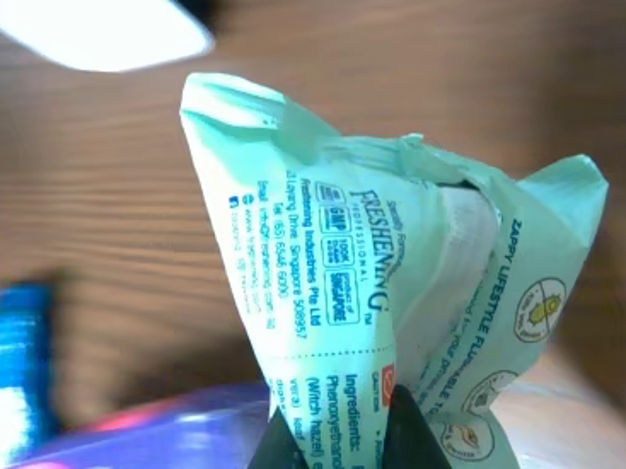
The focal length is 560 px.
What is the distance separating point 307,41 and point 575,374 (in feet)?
0.526

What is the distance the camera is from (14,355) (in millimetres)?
276

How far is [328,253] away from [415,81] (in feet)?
0.482

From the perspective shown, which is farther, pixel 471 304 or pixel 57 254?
pixel 57 254

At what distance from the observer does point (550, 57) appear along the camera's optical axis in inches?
7.03

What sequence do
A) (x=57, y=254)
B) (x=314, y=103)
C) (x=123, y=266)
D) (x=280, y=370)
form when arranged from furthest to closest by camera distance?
(x=57, y=254) → (x=123, y=266) → (x=314, y=103) → (x=280, y=370)

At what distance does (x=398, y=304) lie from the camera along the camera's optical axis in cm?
8.3

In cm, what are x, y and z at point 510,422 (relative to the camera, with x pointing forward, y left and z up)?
(17.5, -6.4, -6.1)

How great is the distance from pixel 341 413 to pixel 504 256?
0.150ft

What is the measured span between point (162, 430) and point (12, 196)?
210 mm

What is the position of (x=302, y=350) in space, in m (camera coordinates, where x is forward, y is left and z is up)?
(0.073, 0.001, -0.015)

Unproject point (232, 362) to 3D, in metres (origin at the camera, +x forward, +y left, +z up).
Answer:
(0.235, 0.034, -0.054)

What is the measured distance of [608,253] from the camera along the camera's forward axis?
0.542ft

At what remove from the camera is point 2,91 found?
34.1 cm

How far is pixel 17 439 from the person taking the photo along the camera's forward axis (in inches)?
10.81

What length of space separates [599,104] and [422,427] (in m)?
0.137

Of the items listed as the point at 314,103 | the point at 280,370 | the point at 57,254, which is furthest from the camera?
the point at 57,254

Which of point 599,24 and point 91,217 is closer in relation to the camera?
point 599,24

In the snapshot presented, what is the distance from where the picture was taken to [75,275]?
29.2 centimetres

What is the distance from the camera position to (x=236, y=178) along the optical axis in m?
0.078

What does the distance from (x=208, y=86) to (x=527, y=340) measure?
0.251 feet

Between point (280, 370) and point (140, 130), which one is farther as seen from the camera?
point (140, 130)

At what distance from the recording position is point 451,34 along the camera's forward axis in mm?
197
